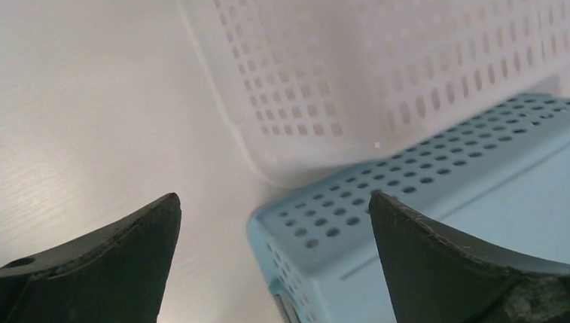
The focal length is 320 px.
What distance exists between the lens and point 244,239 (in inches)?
9.72

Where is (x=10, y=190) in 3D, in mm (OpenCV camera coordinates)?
(-164, 17, 188)

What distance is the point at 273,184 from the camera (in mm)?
247

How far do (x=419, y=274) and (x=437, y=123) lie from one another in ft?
0.31

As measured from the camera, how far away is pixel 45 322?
0.205 ft

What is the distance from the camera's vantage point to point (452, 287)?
0.265ft

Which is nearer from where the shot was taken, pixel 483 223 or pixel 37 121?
pixel 37 121

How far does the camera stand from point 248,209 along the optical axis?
0.798 ft

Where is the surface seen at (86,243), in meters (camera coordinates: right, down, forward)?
(-0.055, 0.023, 0.088)

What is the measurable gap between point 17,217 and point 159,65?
0.13 meters

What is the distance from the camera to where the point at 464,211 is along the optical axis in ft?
0.67

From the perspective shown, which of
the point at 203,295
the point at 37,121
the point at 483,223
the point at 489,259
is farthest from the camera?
the point at 203,295

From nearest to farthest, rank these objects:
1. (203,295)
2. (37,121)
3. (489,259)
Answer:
(489,259) → (37,121) → (203,295)

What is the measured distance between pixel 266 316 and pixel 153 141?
168 millimetres

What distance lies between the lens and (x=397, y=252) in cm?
11.7

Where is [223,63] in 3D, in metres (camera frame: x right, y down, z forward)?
(-0.042, -0.066, 0.218)

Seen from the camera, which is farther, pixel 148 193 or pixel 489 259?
pixel 148 193

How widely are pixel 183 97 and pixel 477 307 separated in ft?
0.64

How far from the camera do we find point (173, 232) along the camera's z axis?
138 millimetres

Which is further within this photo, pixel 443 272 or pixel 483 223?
pixel 483 223

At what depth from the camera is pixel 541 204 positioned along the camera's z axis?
22.6cm

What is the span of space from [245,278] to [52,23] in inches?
8.33

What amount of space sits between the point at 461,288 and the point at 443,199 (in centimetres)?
13.7
